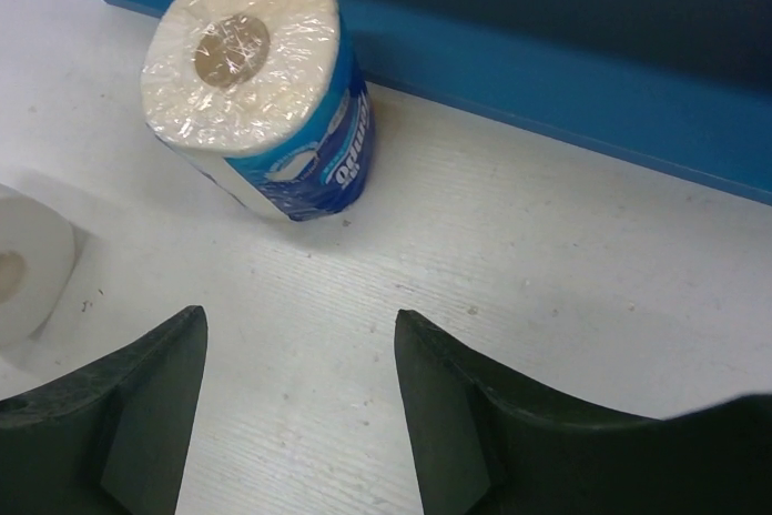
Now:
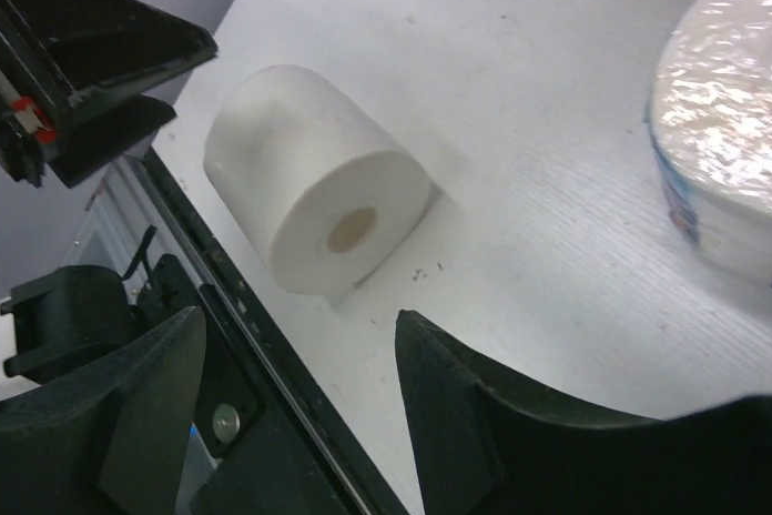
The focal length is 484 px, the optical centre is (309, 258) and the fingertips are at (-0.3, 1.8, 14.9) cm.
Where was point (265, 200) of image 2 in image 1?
out of view
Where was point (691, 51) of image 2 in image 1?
[151, 73]
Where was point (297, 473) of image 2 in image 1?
out of view
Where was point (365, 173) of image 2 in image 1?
out of view
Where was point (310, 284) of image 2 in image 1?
out of view
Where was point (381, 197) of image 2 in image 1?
[18, 240]
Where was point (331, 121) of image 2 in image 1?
out of view
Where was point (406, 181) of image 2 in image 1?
[41, 223]
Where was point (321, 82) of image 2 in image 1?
out of view
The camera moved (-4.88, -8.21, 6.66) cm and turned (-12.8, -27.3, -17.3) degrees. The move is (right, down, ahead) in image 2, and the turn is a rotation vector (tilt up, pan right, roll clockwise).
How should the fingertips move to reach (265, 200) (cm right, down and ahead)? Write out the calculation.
In image 1: out of view, so can't triangulate
Depth ≈ 26.3 cm
Right of the camera = (x − centre x) × depth / focal length = (265 − 309) × 26.3 / 484 = -2.4 cm
Down from the camera = (y − centre y) × depth / focal length = (200 − 258) × 26.3 / 484 = -3.2 cm
From the fingertips = (right, down, depth) − fingertips = (-2.4, -3.2, 26.3) − (-0.3, 1.8, 14.9) = (-2.1, -5.0, 11.4) cm
Would closing now pinch that exact spot? no
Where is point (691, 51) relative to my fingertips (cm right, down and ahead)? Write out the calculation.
In image 1: (151, 73)
Lens distortion: small
Without the rotation = (151, 73) rotated by (12.8, 27.3, 17.3) degrees = (468, -70)
Shift in x = 468 − 691 = -223 px
Pixels from centre = 468 − 309 = 159 px
Depth = (focal length × move right − pixels from centre × move ahead) / shift = (484 × (-4.88) − 159 × 6.66) / (-223) = (-2361.92 − 1058.94) / (-223) = -3420.86 / (-223) = 15.3 cm
Right of the camera ≈ 12.3 cm
Down from the camera ≈ -6.7 cm
From the fingertips = (right, down, depth) − fingertips = (12.3, -6.7, 15.3) − (-0.3, 1.8, 14.9) = (12.6, -8.5, 0.4) cm
Would closing now pinch that exact spot? no
